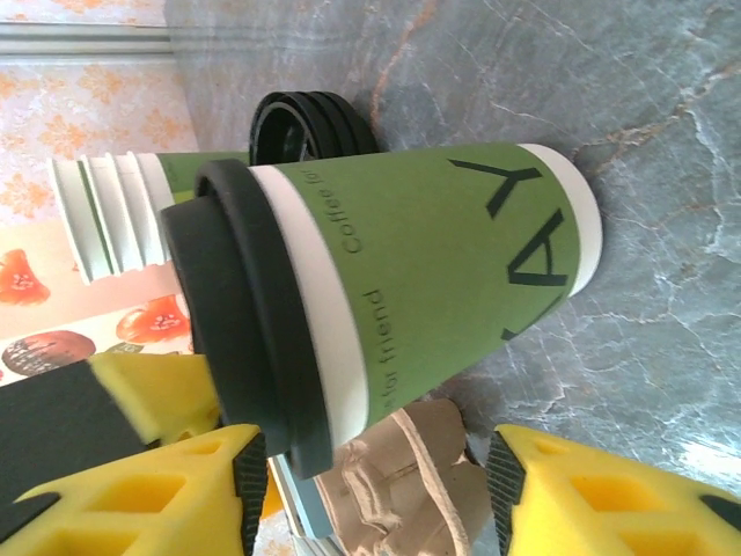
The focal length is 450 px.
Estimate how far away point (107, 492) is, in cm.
6.5
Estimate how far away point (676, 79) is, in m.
0.12
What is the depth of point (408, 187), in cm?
11.6
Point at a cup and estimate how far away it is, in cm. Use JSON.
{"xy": [345, 283], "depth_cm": 9.9}
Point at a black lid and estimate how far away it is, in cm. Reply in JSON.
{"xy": [225, 238], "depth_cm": 9.8}
